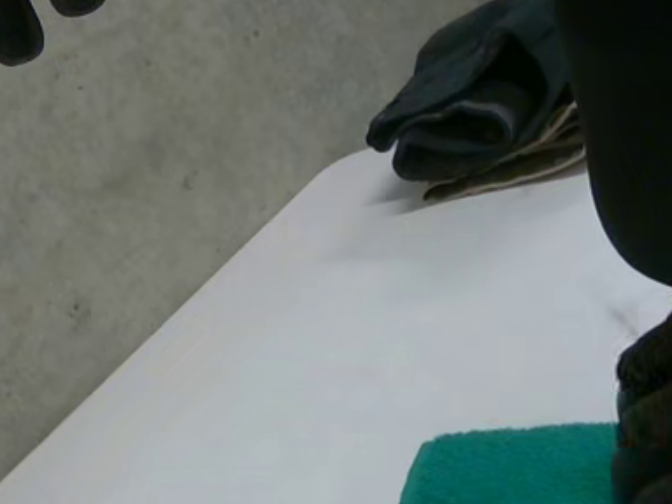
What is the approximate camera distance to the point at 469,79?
57.7cm

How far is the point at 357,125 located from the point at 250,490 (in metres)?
0.72

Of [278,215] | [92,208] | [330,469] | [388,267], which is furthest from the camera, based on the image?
[278,215]

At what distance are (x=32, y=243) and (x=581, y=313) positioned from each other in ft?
1.66

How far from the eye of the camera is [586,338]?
15.24 inches

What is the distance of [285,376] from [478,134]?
0.26 m

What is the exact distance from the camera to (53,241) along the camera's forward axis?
2.207ft

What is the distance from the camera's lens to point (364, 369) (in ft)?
1.53

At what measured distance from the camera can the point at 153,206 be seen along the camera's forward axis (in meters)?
0.76

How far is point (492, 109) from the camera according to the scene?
560 mm

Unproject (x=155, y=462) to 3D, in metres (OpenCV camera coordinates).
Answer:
(-0.131, 0.151, 0.497)

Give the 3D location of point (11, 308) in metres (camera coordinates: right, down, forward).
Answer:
(-0.309, 0.054, 0.635)

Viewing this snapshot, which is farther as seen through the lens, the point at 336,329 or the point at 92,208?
the point at 92,208

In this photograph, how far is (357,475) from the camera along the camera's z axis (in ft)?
1.25

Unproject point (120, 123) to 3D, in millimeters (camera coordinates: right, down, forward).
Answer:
(-241, -143, 744)

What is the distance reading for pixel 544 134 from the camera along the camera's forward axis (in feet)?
1.82

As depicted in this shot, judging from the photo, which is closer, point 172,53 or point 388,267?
point 388,267

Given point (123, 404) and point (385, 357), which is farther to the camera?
point (123, 404)

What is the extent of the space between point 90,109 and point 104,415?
0.32 m

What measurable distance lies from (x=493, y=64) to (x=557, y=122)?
0.243 feet

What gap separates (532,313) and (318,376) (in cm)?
15.1

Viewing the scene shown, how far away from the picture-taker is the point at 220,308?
0.71m

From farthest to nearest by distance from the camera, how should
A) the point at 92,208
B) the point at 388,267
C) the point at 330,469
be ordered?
1. the point at 92,208
2. the point at 388,267
3. the point at 330,469
